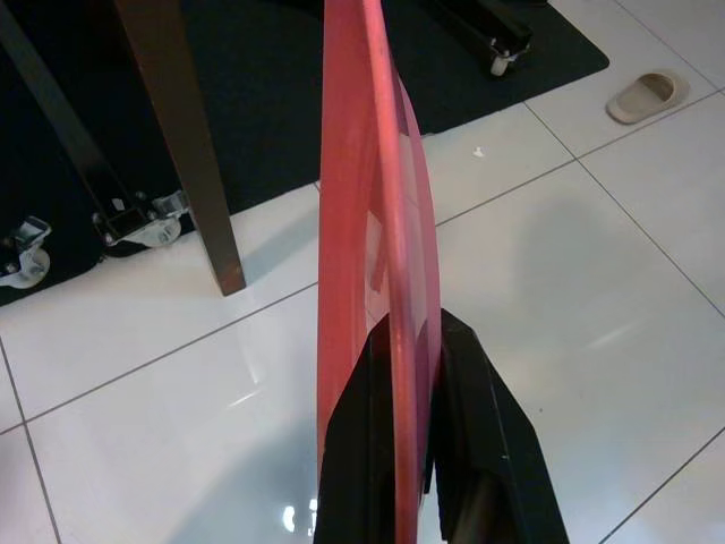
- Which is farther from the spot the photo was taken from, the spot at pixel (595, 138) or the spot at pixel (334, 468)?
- the spot at pixel (595, 138)
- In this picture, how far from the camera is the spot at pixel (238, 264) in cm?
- roughly 67.6 centimetres
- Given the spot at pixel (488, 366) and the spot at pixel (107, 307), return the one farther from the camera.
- the spot at pixel (107, 307)
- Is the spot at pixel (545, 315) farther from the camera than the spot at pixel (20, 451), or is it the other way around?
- the spot at pixel (545, 315)
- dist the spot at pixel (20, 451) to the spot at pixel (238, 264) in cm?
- roughly 38.5 centimetres
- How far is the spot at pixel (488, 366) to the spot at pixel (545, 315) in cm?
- roughly 78.8 centimetres
